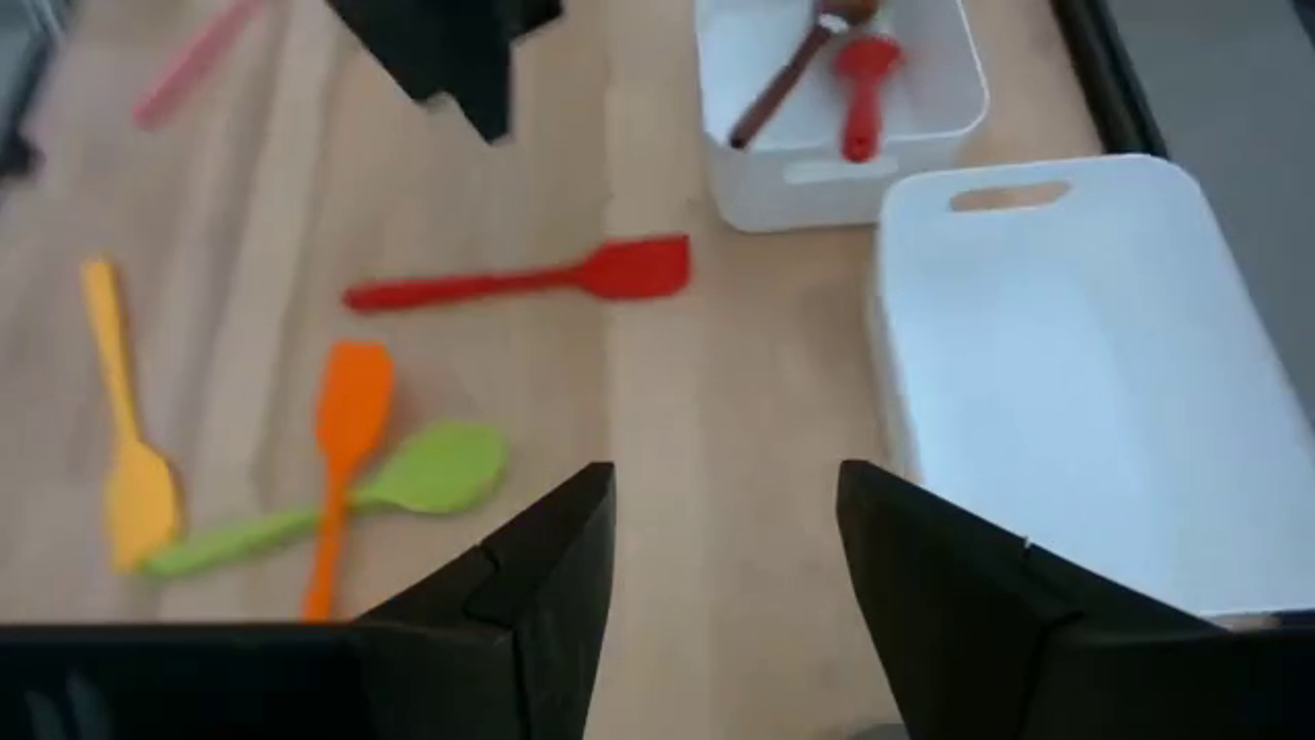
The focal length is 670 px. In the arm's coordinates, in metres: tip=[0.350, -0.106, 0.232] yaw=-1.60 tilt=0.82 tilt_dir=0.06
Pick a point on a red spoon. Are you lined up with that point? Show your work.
Red spoon: at (863, 83)
Where the gripper would land, going straight down: (725, 628)
Offset right in the picture ≈ 0.095 m
Offset up in the picture ≈ 0.308 m
Picture right, in the arm's axes = (cos(yaw), sin(yaw)) = (cos(-1.60), sin(-1.60)) = (-0.029, -1.000)
Picture up, in the arm's axes = (-sin(yaw), cos(yaw)) = (1.000, -0.029)
Move = offset right · picture right + offset up · picture up = 0.095 · (-0.029, -1.000) + 0.308 · (1.000, -0.029) = (0.305, -0.104) m
New position = tip + move = (0.350, -0.106) + (0.305, -0.104) = (0.655, -0.210) m
Distance to move = √(0.305² + (-0.104)²) = 0.322 m
Lined up (within 0.02 m)? 0.322 ≥ 0.02, so no
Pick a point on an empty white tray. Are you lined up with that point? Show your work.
Empty white tray: at (1028, 350)
Where the gripper would land, going straight down: (725, 628)
Offset right in the picture ≈ 0.166 m
Offset up in the picture ≈ 0.138 m
Picture right, in the arm's axes = (cos(yaw), sin(yaw)) = (cos(-1.60), sin(-1.60)) = (-0.029, -1.000)
Picture up, in the arm's axes = (-sin(yaw), cos(yaw)) = (1.000, -0.029)
Move = offset right · picture right + offset up · picture up = 0.166 · (-0.029, -1.000) + 0.138 · (1.000, -0.029) = (0.133, -0.170) m
New position = tip + move = (0.350, -0.106) + (0.133, -0.170) = (0.483, -0.276) m
Distance to move = √(0.133² + (-0.170)²) = 0.216 m
Lined up (within 0.02 m)? 0.216 ≥ 0.02, so no
